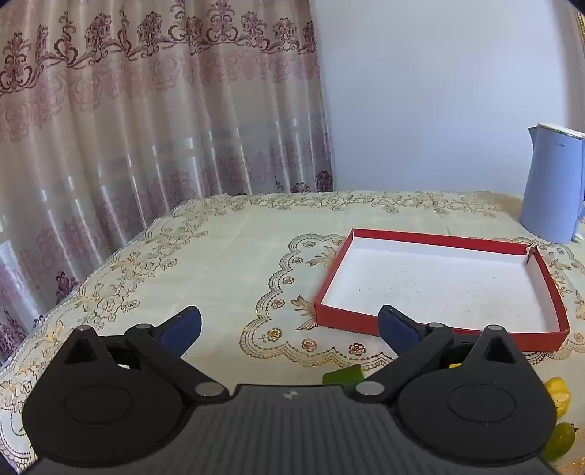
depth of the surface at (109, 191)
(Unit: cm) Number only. 67.5
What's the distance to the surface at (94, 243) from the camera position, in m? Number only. 0.637
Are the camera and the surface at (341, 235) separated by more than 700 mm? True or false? False
